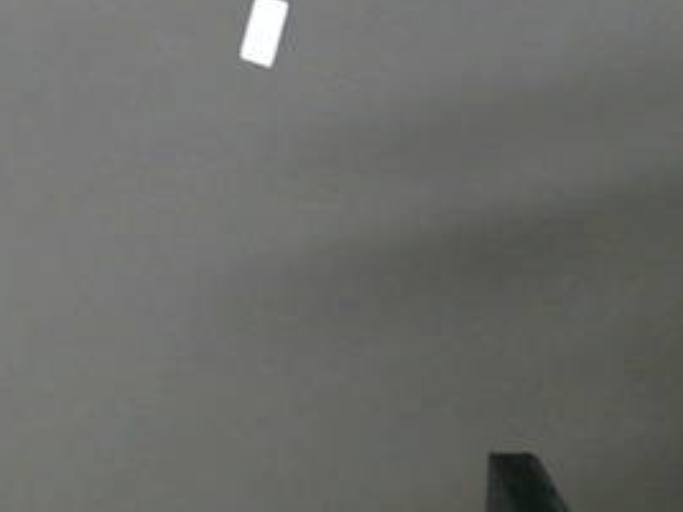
Question: Figure out whether the surface at x=299, y=396 or the surface at x=263, y=14 is nearer the camera.
Answer: the surface at x=263, y=14

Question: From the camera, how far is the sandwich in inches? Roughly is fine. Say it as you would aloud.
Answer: no sandwich in view

